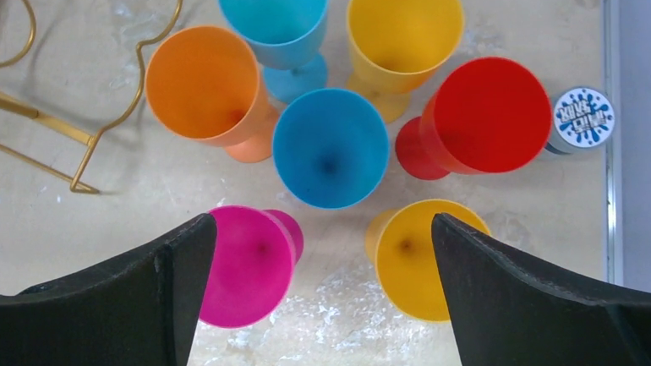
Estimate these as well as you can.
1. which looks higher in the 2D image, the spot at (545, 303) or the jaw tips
In the 2D image, the jaw tips appear higher than the spot at (545, 303).
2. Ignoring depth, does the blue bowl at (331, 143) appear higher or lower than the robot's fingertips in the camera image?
In the camera image, the blue bowl at (331, 143) appears higher than the robot's fingertips.
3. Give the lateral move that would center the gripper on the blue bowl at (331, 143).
Probably 0.6cm right.
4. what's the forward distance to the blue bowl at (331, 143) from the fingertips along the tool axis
Close to 15.2cm.
